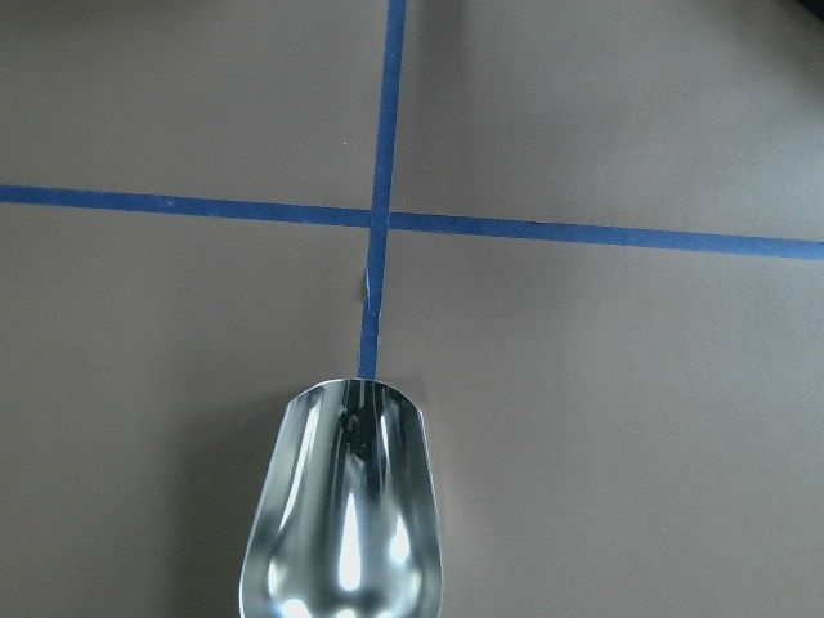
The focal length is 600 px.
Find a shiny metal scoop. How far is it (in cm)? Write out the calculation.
Location: (344, 541)
Edges: (260, 498), (433, 498)
Apparent span = 433 - 260 = 173 px
Physical span ≈ 8.8 cm
Depth = focal length * physical span / apparent span = 600 * 8.8 / 173 = 30.5 cm
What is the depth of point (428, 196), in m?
0.34
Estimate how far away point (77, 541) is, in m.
0.33
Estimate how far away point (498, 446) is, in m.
0.33
